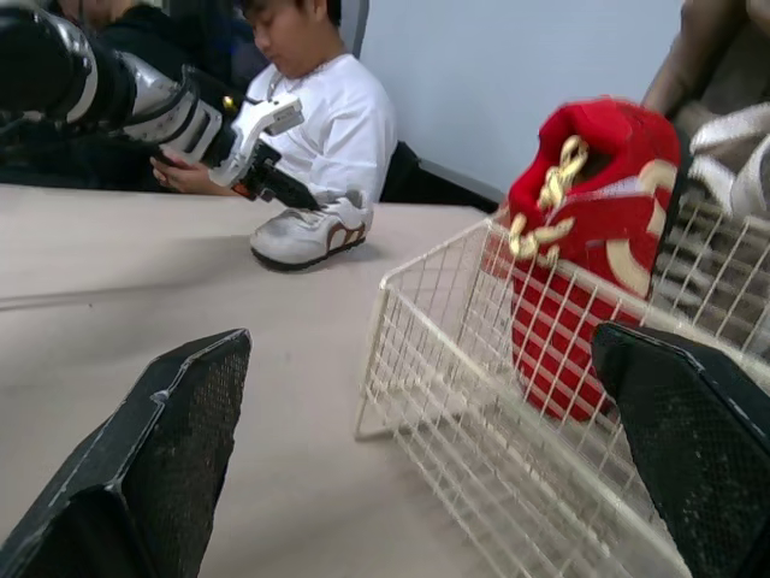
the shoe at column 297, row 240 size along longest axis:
141 mm
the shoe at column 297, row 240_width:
57 mm
